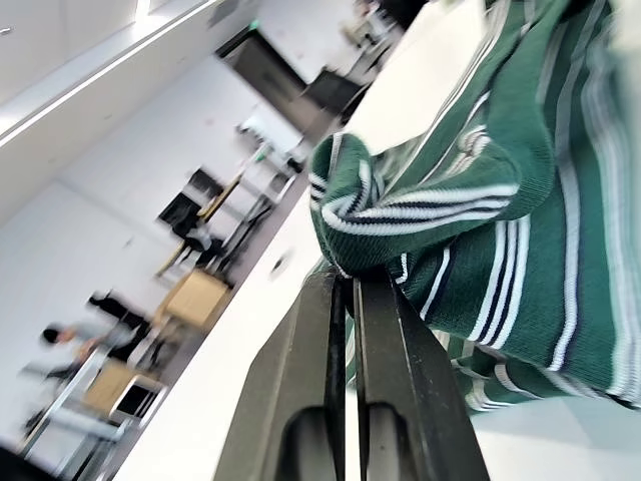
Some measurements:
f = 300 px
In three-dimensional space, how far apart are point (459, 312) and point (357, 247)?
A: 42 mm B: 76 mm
A
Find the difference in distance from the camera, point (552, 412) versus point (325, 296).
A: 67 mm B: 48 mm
B
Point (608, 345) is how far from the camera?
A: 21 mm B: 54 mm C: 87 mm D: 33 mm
C
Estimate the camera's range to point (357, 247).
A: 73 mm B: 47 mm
A
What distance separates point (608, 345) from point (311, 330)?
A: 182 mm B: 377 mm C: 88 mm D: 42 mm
C
